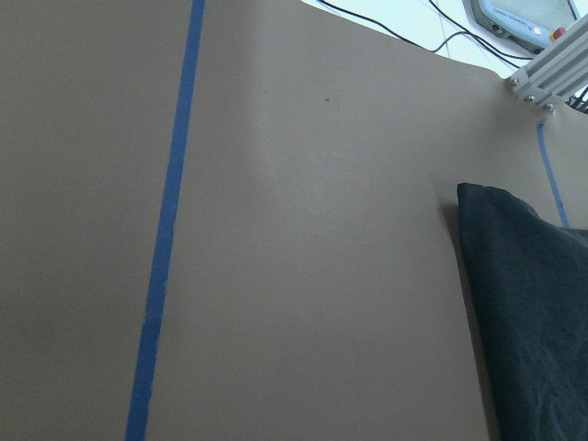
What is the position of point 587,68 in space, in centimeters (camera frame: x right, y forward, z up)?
(31.7, 46.0, 16.8)

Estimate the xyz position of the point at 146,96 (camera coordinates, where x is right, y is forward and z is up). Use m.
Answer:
(-0.105, 0.305, 0.090)

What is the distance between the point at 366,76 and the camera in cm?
41.3

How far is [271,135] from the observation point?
0.337 m

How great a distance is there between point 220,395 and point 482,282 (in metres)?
0.237

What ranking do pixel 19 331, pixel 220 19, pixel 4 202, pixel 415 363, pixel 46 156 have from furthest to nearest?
pixel 220 19 > pixel 415 363 > pixel 46 156 > pixel 4 202 > pixel 19 331

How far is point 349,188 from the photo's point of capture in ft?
1.134

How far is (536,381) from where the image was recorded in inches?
13.36

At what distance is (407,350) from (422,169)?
16.8cm

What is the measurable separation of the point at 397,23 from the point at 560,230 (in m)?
0.412

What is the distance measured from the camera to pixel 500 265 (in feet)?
1.235

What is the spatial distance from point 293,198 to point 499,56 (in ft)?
2.064

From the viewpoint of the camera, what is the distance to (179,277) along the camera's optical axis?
26.1 centimetres

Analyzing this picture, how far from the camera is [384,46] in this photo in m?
0.446

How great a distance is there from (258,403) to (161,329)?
7.1cm

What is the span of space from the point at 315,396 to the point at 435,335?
0.110 meters

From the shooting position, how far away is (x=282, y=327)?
10.78 inches

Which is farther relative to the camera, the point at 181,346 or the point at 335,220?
the point at 335,220

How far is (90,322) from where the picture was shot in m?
0.232

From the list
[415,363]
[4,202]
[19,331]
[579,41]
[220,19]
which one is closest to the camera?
[19,331]

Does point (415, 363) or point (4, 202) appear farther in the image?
point (415, 363)

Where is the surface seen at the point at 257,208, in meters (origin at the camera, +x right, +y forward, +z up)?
(-0.026, 0.304, 0.011)
